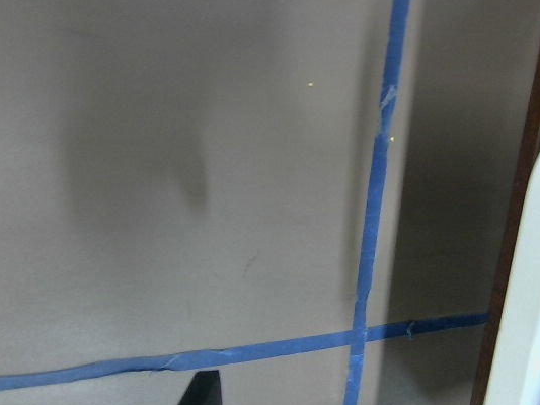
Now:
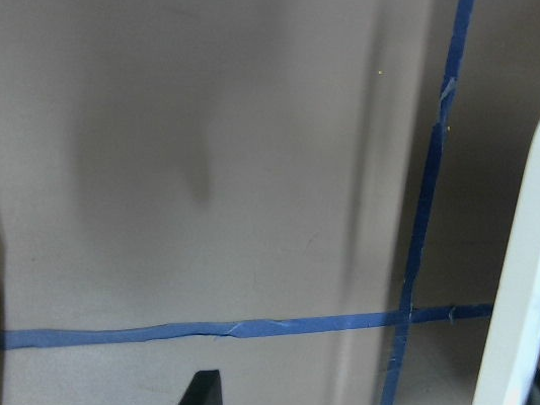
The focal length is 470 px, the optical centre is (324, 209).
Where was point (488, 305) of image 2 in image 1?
[451, 317]
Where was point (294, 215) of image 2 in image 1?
[228, 239]
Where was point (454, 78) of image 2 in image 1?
[394, 86]
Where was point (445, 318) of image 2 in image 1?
[403, 334]
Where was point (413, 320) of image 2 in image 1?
[369, 339]
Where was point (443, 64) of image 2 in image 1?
[381, 71]
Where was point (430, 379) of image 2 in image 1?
[392, 397]
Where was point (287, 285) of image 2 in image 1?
[226, 312]
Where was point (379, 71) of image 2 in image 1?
[310, 83]
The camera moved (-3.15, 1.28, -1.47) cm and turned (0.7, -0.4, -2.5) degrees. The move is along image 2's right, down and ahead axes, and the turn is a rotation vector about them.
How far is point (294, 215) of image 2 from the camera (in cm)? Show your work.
Same point in image 1: (228, 239)
Lens distortion: small
With the camera's turn undone = (228, 239) rotated by (-0.7, 0.4, 2.5) degrees = (230, 241)
Parallax in x = 230 - 294 = -64 px
Pixels from centre = 230 - 324 = -94 px
Depth = (focal length * move right - pixels from centre * move ahead) / parallax = (470 * (-3.15) - (-94) * (-1.47)) / (-64) = (-1480.5 - 138.18) / (-64) = -1618.68 / (-64) = 25.3 cm
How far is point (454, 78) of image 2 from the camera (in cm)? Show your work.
Same point in image 1: (394, 86)
Lens distortion: small
With the camera's turn undone = (394, 86) rotated by (-0.7, 0.4, 2.5) degrees = (402, 95)
Parallax in x = 402 - 454 = -52 px
Pixels from centre = 402 - 324 = 78 px
Depth = (focal length * move right - pixels from centre * move ahead) / parallax = (470 * (-3.15) - 78 * (-1.47)) / (-52) = (-1480.5 - (-114.66)) / (-52) = -1365.84 / (-52) = 26.3 cm
